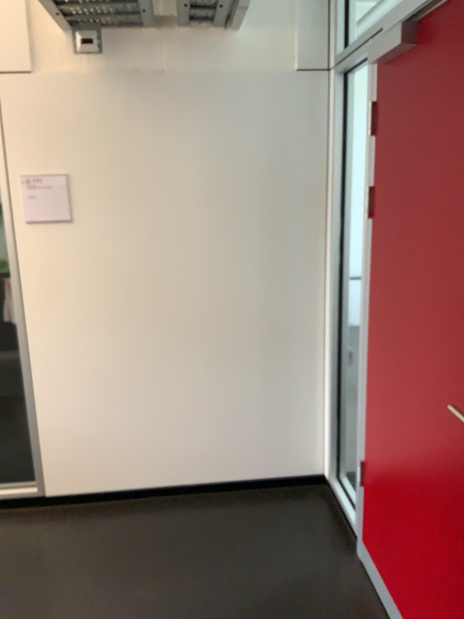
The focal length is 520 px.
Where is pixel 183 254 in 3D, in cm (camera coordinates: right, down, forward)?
(-23, -24, 257)

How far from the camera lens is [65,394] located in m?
2.66

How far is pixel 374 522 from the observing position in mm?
2074

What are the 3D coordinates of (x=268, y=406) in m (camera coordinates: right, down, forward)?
(0.20, 0.55, 2.79)

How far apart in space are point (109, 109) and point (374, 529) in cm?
214

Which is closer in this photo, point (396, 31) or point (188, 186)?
point (396, 31)

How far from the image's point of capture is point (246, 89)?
2.44m

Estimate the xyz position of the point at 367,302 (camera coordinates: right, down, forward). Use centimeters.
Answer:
(52, 0, 201)

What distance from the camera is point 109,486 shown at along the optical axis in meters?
2.79

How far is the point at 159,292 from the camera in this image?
8.52 ft

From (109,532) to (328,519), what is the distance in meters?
1.08

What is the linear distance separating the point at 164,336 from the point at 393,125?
58.2 inches

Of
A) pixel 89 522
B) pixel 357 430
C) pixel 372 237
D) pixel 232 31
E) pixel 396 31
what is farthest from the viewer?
pixel 89 522

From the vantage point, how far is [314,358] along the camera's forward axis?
2.76m

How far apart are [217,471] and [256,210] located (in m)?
1.41

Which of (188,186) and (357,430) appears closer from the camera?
(357,430)

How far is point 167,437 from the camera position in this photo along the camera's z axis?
2.77 m

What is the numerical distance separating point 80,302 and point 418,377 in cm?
164

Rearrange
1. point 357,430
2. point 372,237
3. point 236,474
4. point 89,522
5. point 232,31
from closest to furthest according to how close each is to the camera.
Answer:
1. point 372,237
2. point 357,430
3. point 232,31
4. point 89,522
5. point 236,474

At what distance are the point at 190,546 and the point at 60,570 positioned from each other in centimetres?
58

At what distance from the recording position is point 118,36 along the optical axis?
2.33 meters

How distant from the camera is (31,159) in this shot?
2402mm
